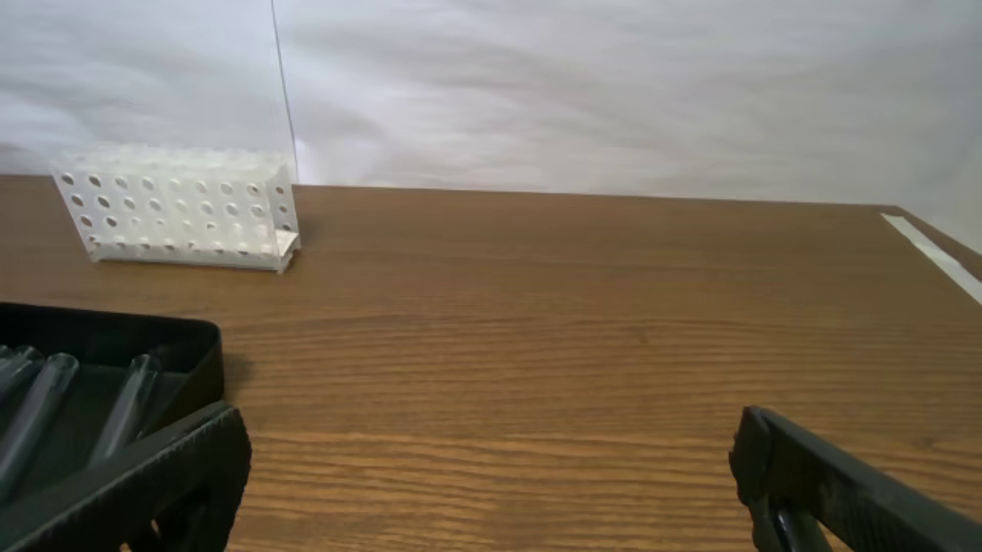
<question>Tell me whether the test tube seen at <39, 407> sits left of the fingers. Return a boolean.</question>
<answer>true</answer>
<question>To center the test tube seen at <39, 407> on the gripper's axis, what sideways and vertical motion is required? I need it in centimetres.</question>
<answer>The gripper should go 27.7 cm left and 13.8 cm down.</answer>
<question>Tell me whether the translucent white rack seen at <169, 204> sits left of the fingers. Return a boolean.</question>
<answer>true</answer>
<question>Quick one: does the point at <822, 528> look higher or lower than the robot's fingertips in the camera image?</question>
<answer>In the camera image, the point at <822, 528> appears lower than the robot's fingertips.</answer>
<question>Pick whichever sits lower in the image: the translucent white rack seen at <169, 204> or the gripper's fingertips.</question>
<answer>The gripper's fingertips are lower in the image.</answer>
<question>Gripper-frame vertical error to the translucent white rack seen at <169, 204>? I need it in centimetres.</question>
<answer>Go 7.3 cm down.</answer>
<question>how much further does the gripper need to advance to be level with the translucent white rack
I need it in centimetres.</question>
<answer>33.3 cm along the approach axis.</answer>
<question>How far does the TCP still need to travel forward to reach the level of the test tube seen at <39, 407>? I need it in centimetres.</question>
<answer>15.3 cm ahead.</answer>
